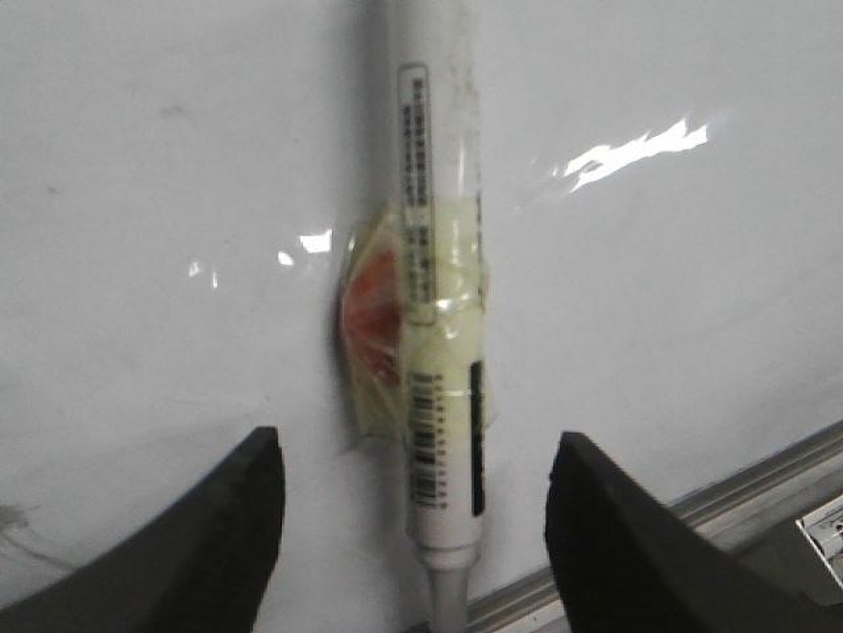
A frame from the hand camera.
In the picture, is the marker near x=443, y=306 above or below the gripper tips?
above
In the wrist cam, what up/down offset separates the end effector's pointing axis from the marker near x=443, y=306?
up by 2.9 cm
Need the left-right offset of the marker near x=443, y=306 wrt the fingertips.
right by 0.4 cm
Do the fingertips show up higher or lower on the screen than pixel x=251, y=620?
higher
